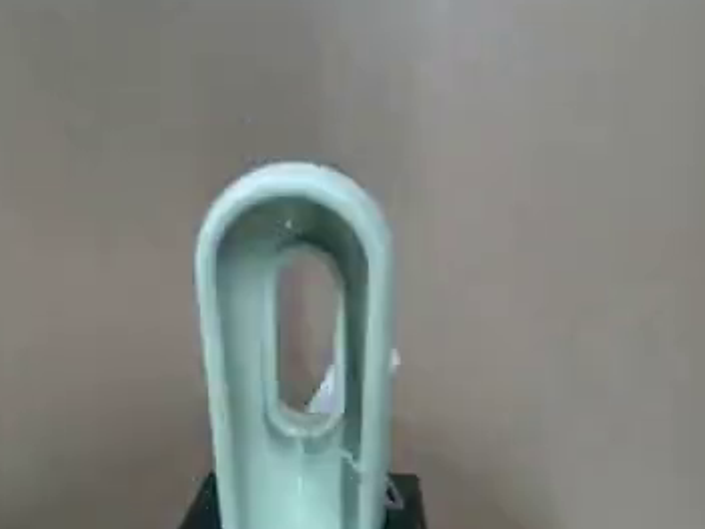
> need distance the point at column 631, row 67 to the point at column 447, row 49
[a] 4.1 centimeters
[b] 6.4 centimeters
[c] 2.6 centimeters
[b] 6.4 centimeters
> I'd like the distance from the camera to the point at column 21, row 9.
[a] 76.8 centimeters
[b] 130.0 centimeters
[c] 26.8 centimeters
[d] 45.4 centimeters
[c] 26.8 centimeters
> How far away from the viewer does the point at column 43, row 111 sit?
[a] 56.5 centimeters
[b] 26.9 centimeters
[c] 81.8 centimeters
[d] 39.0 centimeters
[b] 26.9 centimeters
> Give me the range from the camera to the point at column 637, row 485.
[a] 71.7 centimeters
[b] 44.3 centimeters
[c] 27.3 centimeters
[c] 27.3 centimeters
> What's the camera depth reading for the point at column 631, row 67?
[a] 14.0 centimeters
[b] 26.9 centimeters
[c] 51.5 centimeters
[b] 26.9 centimeters
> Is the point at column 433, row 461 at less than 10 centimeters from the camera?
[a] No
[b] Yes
[a] No
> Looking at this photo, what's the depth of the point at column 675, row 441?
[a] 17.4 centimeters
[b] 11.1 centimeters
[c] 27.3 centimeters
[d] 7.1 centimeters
[c] 27.3 centimeters
